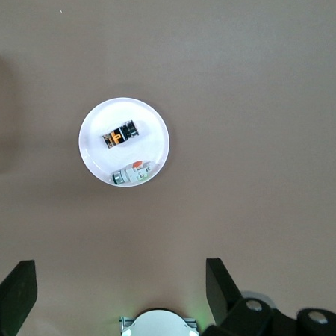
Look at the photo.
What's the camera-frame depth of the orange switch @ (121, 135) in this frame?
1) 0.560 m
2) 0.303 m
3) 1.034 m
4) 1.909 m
1
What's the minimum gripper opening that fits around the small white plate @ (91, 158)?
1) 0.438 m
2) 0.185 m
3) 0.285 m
2
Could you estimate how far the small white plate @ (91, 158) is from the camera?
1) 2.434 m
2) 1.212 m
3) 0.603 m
3
